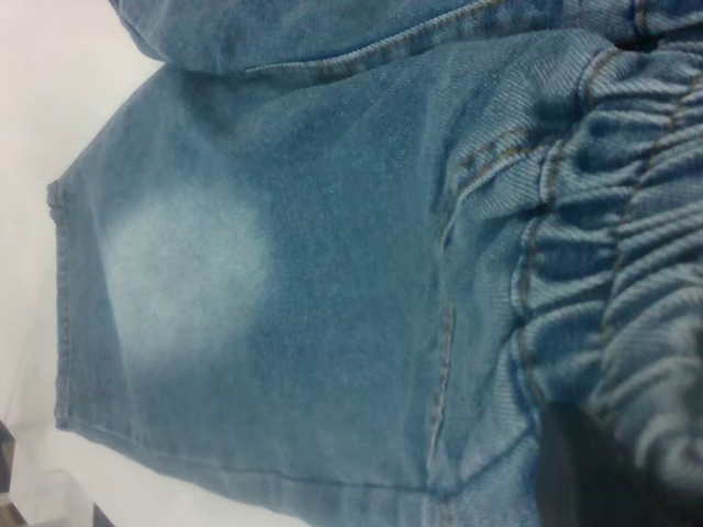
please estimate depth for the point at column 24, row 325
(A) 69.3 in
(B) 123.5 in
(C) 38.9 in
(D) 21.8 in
D
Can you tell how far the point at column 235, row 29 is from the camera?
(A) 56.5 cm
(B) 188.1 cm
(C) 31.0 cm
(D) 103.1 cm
C
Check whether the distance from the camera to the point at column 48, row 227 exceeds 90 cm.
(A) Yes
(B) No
B
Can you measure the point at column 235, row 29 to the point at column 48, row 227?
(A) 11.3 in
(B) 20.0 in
A
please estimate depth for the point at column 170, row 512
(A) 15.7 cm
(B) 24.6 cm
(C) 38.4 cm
C
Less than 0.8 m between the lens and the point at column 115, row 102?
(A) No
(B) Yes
B
